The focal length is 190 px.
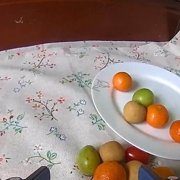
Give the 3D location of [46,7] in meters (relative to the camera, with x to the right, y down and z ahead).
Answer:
(-0.076, -0.149, 0.318)

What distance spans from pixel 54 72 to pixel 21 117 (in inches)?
4.26

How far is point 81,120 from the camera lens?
0.794ft

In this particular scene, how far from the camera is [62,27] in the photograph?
14.02 inches

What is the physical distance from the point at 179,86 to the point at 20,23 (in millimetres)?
306

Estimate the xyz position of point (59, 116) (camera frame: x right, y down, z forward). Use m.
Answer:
(-0.039, 0.033, 0.246)

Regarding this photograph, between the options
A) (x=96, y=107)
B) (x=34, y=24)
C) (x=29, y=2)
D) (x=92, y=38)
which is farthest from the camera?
(x=92, y=38)

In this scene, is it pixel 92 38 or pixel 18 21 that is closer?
pixel 18 21

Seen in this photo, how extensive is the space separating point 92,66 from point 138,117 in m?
0.14

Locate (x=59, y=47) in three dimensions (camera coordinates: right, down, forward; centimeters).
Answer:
(-5.9, -8.4, 36.7)

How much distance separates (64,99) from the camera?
0.27 m

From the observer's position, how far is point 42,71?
1.040ft

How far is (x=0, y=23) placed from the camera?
12.02 inches

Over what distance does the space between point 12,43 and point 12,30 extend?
0.085ft

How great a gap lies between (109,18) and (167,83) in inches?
6.73

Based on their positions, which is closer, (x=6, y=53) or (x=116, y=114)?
(x=116, y=114)

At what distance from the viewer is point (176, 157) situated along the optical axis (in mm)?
199

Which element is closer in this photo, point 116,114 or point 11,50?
point 116,114

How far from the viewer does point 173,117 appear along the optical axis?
26.6 centimetres

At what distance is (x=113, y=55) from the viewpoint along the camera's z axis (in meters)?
0.37

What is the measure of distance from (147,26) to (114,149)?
327 millimetres

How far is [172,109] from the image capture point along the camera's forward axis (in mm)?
282

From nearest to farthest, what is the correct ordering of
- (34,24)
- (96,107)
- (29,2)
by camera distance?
1. (96,107)
2. (29,2)
3. (34,24)
